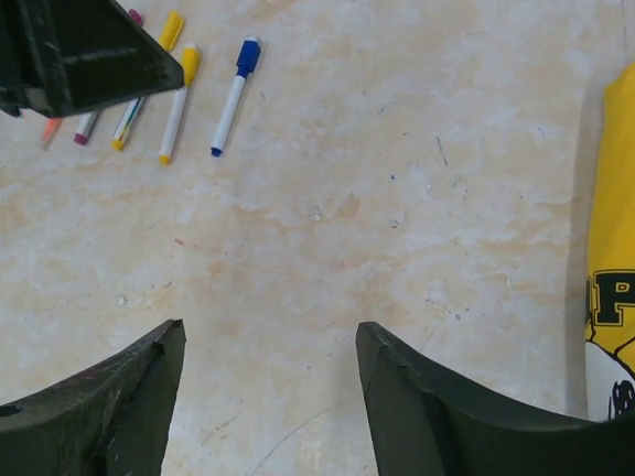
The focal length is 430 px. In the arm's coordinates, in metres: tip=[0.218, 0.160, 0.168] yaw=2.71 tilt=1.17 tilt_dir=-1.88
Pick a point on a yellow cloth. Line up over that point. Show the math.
Yellow cloth: at (613, 198)
Spot straight below the gripper: (337, 358)
Offset right in the image ≈ 0.166 m
Offset up in the image ≈ 0.083 m
Image right, in the arm's axes = (cos(yaw), sin(yaw)) = (cos(2.71), sin(2.71)) = (-0.908, 0.418)
Image up, in the arm's axes = (-sin(yaw), cos(yaw)) = (-0.418, -0.908)
Move = offset right × image right + offset up × image up = 0.166 × (-0.908, 0.418) + 0.083 × (-0.418, -0.908) = (-0.185, -0.006) m
New position = tip + move = (0.218, 0.160) + (-0.185, -0.006) = (0.033, 0.154) m
Distance to move = √((-0.185)² + (-0.006)²) = 0.185 m
Lined up before the move (within 0.02 m)? 0.185 ≥ 0.02, so no
